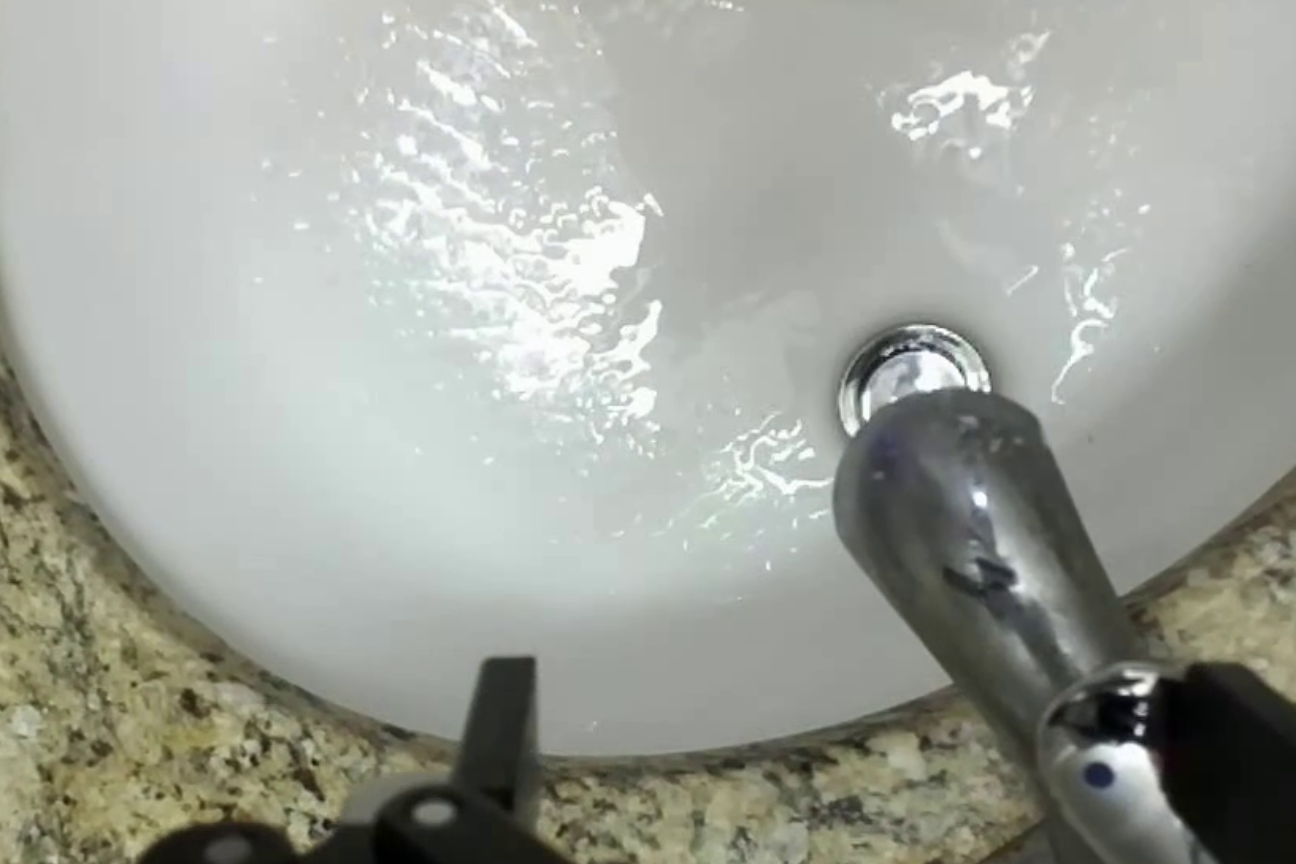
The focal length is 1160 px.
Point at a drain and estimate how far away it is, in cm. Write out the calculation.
Location: (916, 360)
Edges: (840, 392), (974, 348)
Size in pixels = √((974 − 840)² + (392 − 348)²) = 141 px
Real size ≈ 3.2 cm
Depth = focal length × real size / size in pixels = 1160 × 3.2 / 141 = 26.3 cm
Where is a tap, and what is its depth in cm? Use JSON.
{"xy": [965, 535], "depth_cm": 20.4}
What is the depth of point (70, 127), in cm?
29.8
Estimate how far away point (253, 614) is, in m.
0.33
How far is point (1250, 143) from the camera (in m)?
0.25
